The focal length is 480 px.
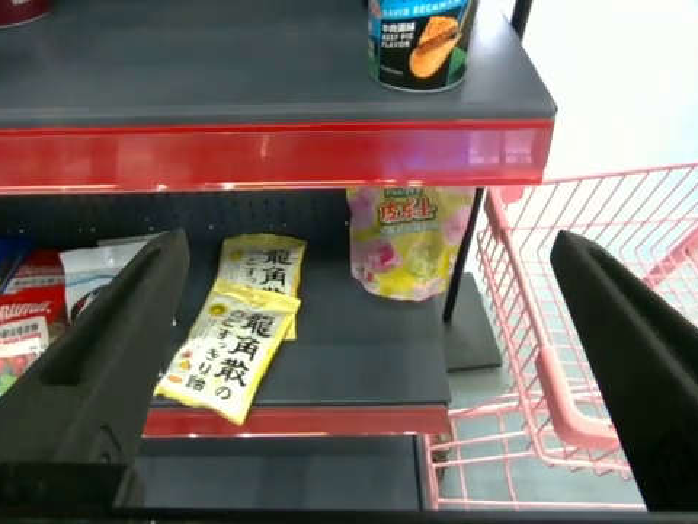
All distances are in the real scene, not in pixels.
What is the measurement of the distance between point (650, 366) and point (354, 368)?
57.4 centimetres

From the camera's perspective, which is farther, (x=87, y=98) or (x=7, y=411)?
(x=87, y=98)

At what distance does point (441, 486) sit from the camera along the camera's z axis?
0.99 meters

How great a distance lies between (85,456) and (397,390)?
0.58 meters

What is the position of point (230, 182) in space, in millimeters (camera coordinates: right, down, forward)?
(-74, -48, 293)

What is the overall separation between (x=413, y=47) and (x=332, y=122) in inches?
2.50

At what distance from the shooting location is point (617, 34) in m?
2.33

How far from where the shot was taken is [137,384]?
0.09m

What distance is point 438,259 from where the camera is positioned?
0.66m

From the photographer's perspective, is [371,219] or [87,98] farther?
[371,219]

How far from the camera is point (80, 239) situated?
75.4cm

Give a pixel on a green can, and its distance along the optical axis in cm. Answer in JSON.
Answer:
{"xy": [420, 41], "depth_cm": 27.4}

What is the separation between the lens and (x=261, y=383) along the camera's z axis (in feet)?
2.04

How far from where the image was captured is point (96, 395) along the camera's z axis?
0.236 feet

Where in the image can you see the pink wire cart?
(554, 384)

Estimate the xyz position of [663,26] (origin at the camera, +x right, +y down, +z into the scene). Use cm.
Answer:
(152.1, -113.8, 236.5)

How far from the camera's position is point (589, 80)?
2094 millimetres

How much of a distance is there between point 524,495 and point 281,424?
2.194 feet

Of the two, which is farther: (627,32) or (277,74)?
(627,32)
